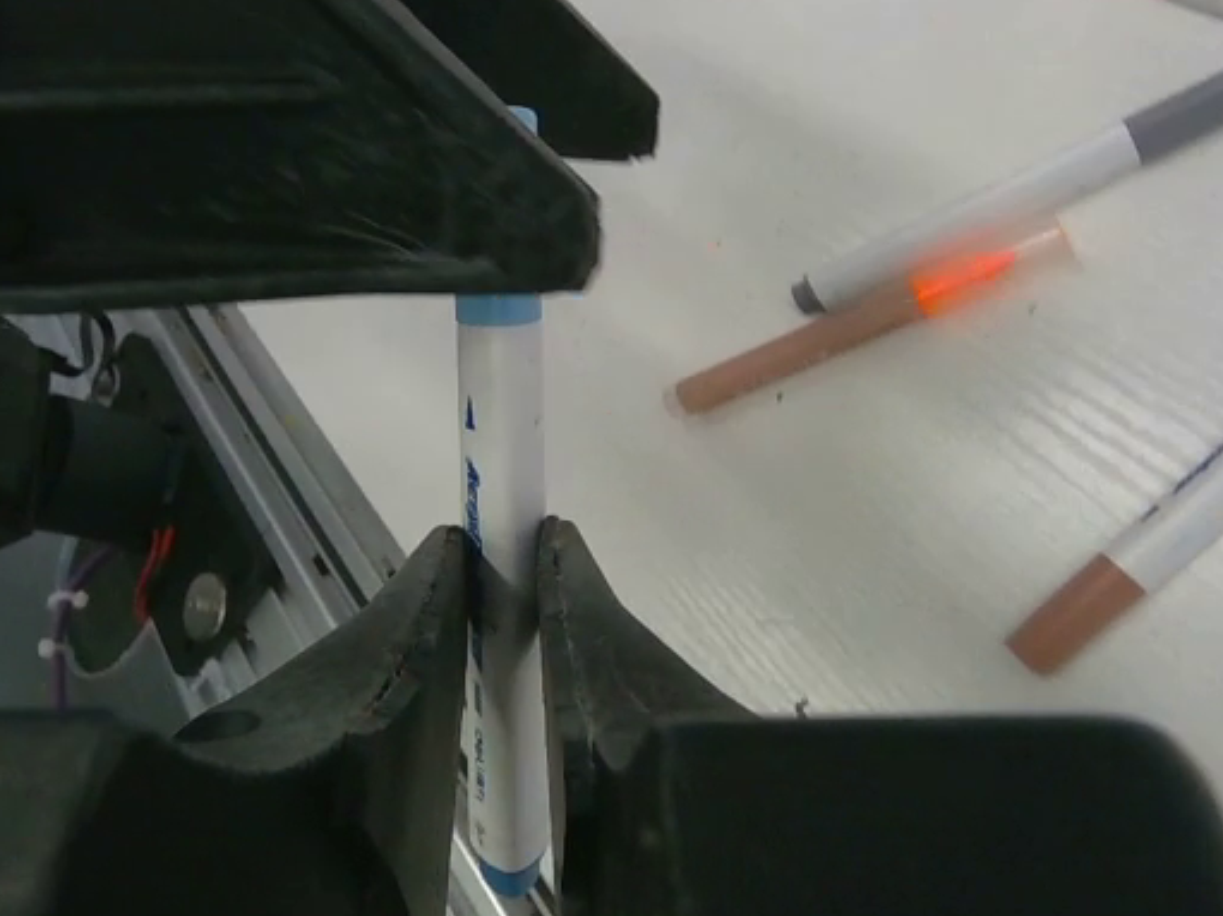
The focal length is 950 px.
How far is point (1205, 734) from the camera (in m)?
0.200
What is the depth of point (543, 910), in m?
0.289
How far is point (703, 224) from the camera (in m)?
0.313
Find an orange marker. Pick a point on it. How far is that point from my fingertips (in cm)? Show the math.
Where the fingertips would meet: pixel (505, 543), depth: about 14.9 cm
Orange marker: pixel (948, 284), depth: about 25.1 cm
Forward = object depth - fingertip depth = 25.1 - 14.9 = 10.2 cm
Right of the fingertips: about 11.4 cm
Down from the fingertips: about -5.6 cm
Straight-line distance = sqrt(forward^2 + right^2 + down^2) = sqrt(10.2^2 + 11.4^2 + (-5.6)^2) = 16.3 cm
